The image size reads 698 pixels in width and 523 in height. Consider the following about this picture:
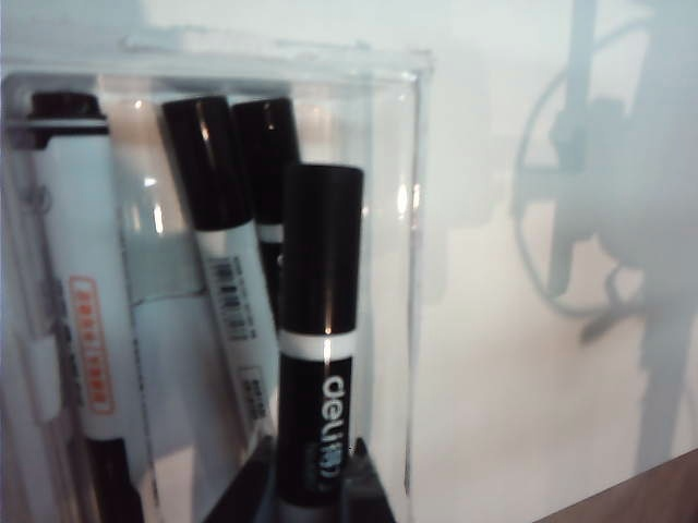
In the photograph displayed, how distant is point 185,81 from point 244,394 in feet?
0.276

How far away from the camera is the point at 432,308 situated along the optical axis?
7.54 inches

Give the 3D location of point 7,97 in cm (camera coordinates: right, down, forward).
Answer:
(-7.5, -3.5, 10.6)

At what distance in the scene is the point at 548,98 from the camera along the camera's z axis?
0.199 m

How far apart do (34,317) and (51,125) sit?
0.144 ft

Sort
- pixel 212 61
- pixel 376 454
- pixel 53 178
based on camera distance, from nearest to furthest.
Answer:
1. pixel 53 178
2. pixel 212 61
3. pixel 376 454

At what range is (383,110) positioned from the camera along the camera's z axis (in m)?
0.159

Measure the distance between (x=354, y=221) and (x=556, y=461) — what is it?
24.0cm

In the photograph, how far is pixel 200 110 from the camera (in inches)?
4.48

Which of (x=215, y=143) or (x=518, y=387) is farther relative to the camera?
(x=518, y=387)

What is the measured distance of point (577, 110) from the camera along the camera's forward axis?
21.1 centimetres

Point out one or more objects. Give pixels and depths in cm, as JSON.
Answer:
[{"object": "marker", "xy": [320, 339], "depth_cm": 8.3}]

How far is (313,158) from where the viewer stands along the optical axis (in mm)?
149

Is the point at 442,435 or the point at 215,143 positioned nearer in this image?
the point at 215,143

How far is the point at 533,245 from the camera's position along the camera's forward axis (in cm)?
21.6

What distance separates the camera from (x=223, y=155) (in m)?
0.117

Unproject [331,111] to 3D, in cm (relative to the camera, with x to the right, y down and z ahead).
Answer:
(-0.8, -4.6, 14.9)

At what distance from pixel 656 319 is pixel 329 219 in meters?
0.278
